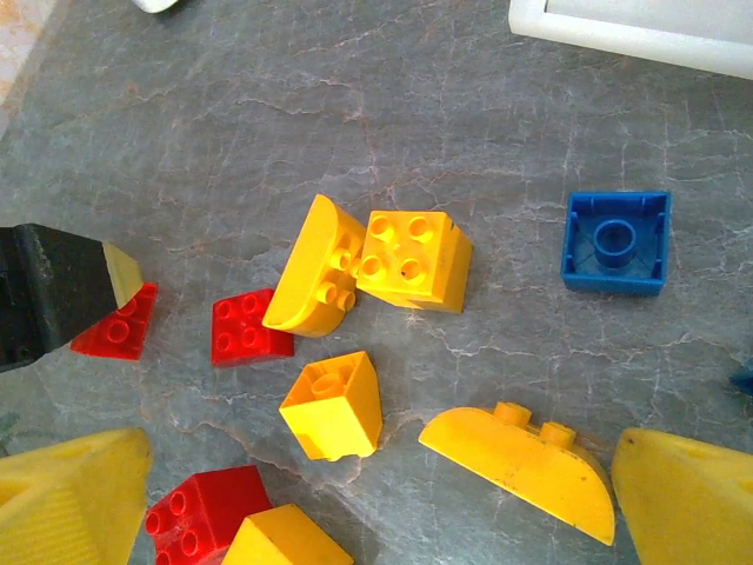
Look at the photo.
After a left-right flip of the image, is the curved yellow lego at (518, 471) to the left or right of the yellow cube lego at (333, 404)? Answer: left
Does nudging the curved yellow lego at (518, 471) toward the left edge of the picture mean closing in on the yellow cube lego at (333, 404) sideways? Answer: yes
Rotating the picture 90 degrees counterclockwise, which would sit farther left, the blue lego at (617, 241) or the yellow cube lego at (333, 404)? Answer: the blue lego
